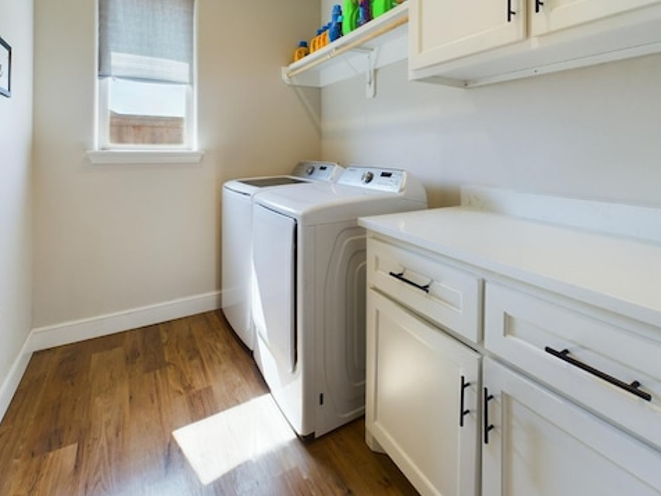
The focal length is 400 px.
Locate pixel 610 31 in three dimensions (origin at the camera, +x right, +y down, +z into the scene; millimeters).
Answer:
(677, -523, 910)

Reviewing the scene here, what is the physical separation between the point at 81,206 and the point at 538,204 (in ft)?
7.97

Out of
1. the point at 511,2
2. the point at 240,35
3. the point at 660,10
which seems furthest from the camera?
the point at 240,35

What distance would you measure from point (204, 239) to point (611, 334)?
2548mm

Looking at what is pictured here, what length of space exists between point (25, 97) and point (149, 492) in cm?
193

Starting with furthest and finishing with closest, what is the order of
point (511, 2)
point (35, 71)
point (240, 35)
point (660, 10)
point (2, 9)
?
point (240, 35), point (35, 71), point (2, 9), point (511, 2), point (660, 10)

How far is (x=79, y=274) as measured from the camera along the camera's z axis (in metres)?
2.49

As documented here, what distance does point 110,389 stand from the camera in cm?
204

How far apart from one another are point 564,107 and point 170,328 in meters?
2.48

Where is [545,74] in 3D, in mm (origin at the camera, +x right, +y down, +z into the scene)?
(768, -620, 1367)

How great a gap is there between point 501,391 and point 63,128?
8.35 feet

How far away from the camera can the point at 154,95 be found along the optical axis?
2.58 meters

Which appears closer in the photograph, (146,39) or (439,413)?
(439,413)

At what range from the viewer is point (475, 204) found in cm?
170

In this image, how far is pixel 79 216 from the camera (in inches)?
96.3

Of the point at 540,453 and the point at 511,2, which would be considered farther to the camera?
the point at 511,2

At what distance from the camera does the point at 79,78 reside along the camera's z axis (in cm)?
233

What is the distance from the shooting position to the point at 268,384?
1.97 meters

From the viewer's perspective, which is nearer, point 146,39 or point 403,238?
point 403,238

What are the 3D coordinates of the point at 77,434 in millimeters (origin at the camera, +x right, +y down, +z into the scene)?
(-1016, 750, 1726)

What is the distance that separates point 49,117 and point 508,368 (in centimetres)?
257

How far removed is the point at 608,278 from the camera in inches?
30.1

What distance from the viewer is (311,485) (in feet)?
4.69
